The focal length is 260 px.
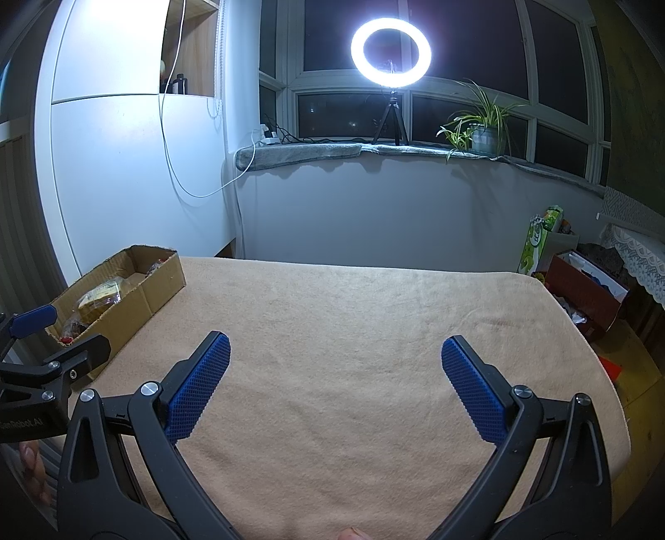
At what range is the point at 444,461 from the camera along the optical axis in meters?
0.157

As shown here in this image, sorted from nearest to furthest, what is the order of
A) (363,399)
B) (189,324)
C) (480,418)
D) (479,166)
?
(480,418)
(363,399)
(189,324)
(479,166)

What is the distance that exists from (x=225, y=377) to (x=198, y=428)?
7.1 cm

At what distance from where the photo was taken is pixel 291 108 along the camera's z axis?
131.9 cm

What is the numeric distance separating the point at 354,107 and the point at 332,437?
1.559 m

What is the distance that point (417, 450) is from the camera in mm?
171

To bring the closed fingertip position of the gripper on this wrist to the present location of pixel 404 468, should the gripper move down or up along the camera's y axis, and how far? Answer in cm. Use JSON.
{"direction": "down", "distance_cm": 13.6}

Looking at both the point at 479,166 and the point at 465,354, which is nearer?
the point at 465,354

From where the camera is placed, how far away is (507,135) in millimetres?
621

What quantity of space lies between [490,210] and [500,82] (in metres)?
1.113

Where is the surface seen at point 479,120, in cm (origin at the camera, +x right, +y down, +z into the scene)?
(45.7, -44.9, 61.9)

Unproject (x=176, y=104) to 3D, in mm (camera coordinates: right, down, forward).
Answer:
(-414, -416, 483)

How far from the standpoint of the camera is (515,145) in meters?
1.214

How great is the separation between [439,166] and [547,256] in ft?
1.685

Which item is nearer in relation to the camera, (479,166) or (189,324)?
(189,324)

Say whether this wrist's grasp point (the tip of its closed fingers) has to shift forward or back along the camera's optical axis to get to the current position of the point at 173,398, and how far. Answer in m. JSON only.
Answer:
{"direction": "back", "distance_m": 0.071}

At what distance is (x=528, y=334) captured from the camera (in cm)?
27.6

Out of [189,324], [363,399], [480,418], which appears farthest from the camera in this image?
[189,324]

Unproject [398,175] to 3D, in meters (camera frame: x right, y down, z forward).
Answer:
(0.202, -0.271, 0.750)

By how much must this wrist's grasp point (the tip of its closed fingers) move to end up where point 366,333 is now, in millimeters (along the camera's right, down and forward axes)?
(41, 54, 187)

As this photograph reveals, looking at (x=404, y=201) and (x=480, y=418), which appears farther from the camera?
(x=404, y=201)

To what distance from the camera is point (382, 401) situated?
0.738ft

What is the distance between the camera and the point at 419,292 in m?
0.385

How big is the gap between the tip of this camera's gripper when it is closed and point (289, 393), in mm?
151

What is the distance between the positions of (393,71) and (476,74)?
0.954 meters

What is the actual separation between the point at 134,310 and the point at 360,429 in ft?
1.080

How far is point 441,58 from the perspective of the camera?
1058 mm
